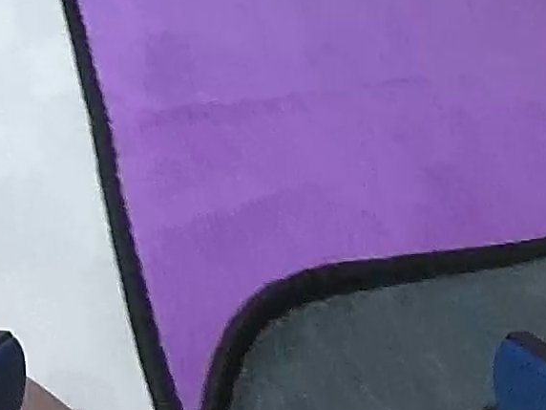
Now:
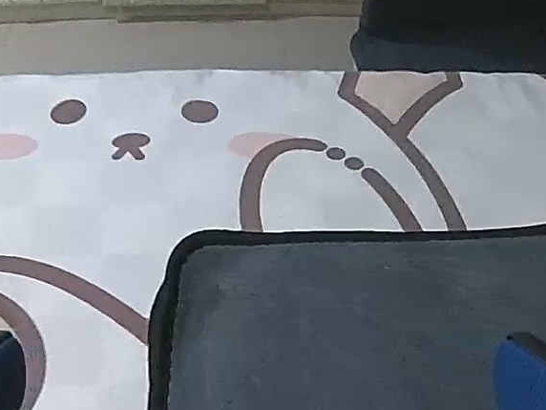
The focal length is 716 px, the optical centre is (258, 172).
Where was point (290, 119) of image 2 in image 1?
out of view
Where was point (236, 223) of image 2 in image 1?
out of view
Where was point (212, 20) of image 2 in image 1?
out of view
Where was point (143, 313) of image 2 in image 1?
out of view
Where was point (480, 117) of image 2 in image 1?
out of view
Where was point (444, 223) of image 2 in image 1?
out of view
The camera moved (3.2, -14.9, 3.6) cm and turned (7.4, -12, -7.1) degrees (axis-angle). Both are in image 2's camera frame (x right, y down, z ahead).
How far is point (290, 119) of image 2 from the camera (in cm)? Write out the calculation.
In image 1: out of view, so can't triangulate
Depth ≈ 47.1 cm
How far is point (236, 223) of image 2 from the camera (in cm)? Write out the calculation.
In image 1: out of view, so can't triangulate
Depth ≈ 39.6 cm
